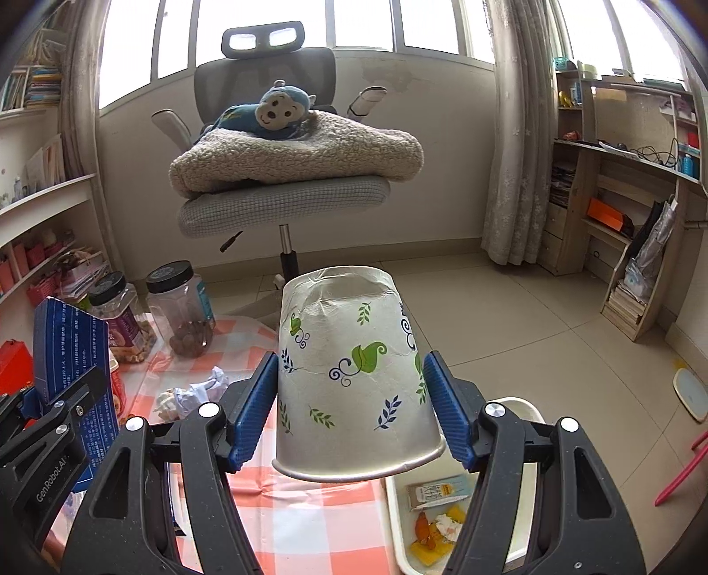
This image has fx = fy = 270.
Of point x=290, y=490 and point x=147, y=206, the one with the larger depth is point x=147, y=206.
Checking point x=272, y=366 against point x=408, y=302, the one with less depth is point x=272, y=366.
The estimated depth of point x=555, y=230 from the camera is 1.114 m.
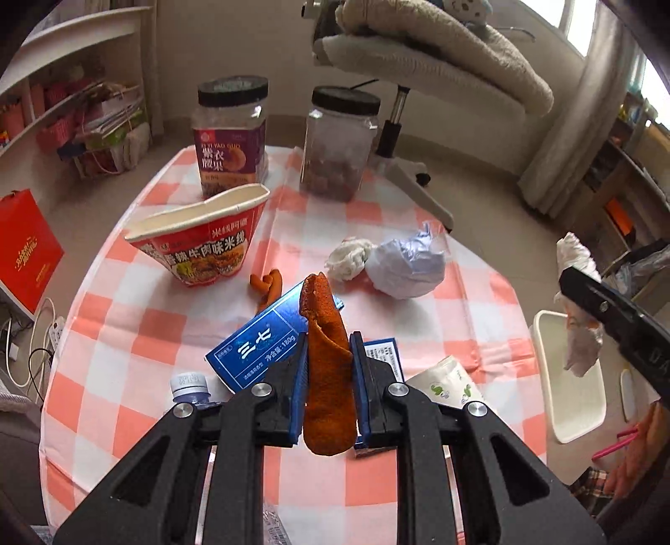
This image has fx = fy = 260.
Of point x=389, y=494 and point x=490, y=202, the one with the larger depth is point x=490, y=202.
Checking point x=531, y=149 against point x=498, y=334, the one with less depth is point x=498, y=334.
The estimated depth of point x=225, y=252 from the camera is 0.240 m.
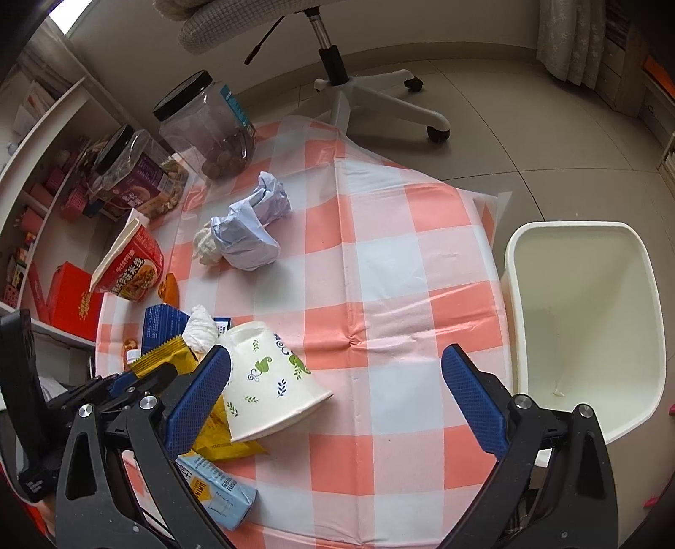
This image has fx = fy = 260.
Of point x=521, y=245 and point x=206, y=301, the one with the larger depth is point x=206, y=301.
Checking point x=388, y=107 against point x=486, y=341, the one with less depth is point x=486, y=341.
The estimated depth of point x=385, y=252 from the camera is 0.231 m.
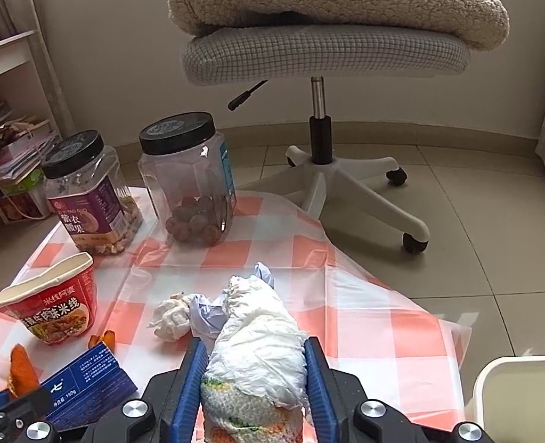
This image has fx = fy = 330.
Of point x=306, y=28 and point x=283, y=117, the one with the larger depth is point x=283, y=117.
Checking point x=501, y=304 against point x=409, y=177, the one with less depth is point x=501, y=304.
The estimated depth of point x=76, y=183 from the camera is 0.365 m.
